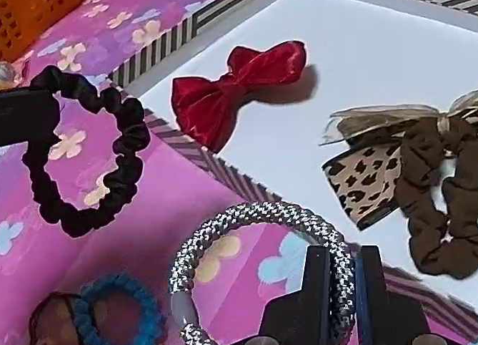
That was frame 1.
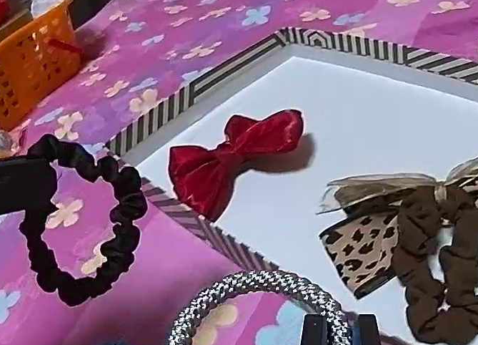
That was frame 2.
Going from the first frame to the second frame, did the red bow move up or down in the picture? down
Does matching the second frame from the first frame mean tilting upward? yes
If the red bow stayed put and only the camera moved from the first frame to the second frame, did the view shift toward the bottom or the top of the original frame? the top
